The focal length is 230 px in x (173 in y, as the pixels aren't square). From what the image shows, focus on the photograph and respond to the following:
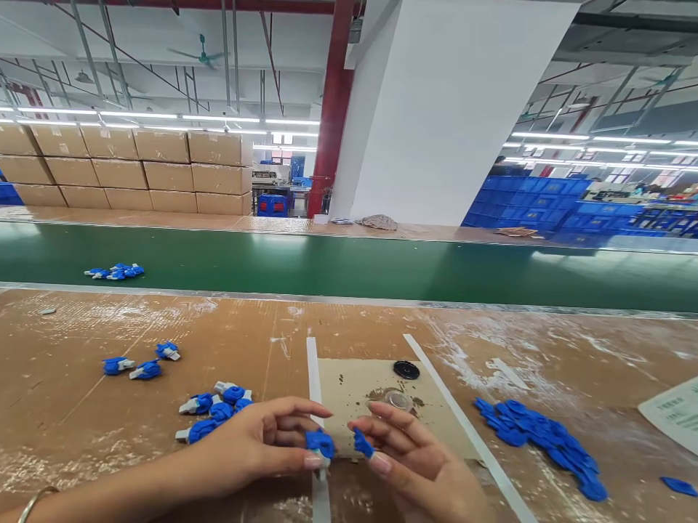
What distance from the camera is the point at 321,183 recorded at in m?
1.862

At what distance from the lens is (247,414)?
0.190m

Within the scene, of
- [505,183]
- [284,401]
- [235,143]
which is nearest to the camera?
[284,401]

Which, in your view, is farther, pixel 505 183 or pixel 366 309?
pixel 505 183

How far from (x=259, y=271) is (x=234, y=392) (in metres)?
1.267

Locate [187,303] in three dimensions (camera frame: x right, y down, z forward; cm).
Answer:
(-33.4, 11.7, 41.8)

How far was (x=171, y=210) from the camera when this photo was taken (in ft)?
4.422

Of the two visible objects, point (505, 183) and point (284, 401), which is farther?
point (505, 183)

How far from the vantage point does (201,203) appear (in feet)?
4.489

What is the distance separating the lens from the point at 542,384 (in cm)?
42.7

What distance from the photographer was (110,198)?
4.215 feet

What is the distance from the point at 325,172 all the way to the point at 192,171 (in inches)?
38.22

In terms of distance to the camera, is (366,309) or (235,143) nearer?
(366,309)

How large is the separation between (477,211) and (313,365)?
223.2 cm

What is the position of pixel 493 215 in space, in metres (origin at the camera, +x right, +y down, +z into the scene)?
(1.030, -0.451, 2.089)

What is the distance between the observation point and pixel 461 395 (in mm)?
363

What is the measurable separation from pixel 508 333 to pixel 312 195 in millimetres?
1783

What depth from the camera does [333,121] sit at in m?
1.709

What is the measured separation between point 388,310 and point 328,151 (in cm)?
178.3

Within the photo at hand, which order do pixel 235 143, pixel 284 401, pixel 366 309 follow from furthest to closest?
pixel 235 143 → pixel 366 309 → pixel 284 401

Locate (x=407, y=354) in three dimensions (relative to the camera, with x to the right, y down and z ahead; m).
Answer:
(0.092, 0.202, 0.417)

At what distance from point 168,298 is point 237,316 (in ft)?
0.572

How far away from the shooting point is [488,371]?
42.3 cm
